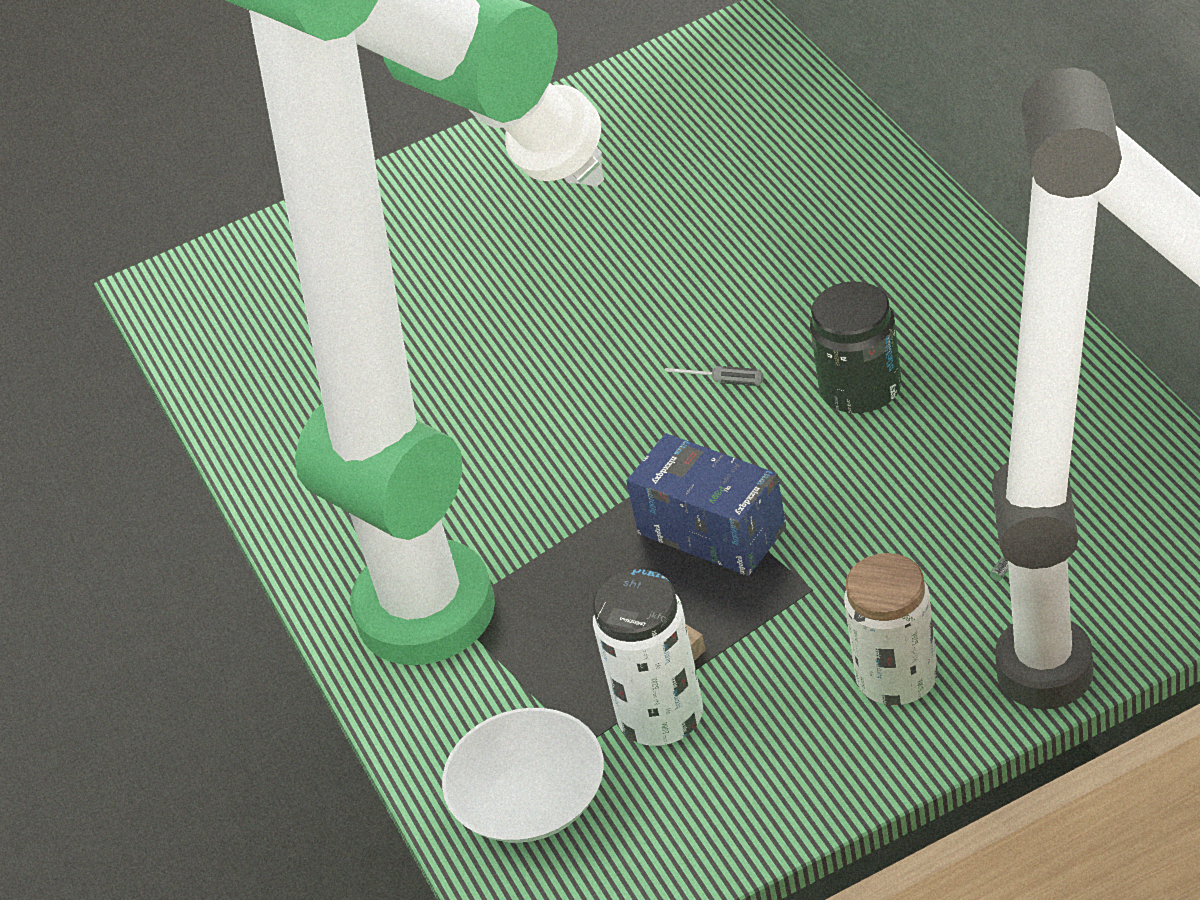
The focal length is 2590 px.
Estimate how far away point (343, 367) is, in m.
2.074
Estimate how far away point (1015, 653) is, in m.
2.136
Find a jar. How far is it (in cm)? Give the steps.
Position in the image: (890, 629)
Endpoints: (849, 635), (932, 623)
Apparent span = sqrt((932 - 849)**2 + (635 - 623)**2) = 84 px
Actual span ~ 6.8 cm
Distance = focal length * actual span / apparent span = 2590 * 6.8 / 84 = 209.7 cm
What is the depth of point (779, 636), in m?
2.236
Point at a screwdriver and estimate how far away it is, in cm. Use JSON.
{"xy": [729, 375], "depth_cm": 245.2}
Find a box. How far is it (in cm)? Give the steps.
Position in the image: (707, 503)
Endpoints: (631, 474), (782, 532)
Apparent span = sqrt((782 - 631)**2 + (532 - 474)**2) = 162 px
Actual span ~ 14.4 cm
Distance = focal length * actual span / apparent span = 2590 * 14.4 / 162 = 230.2 cm
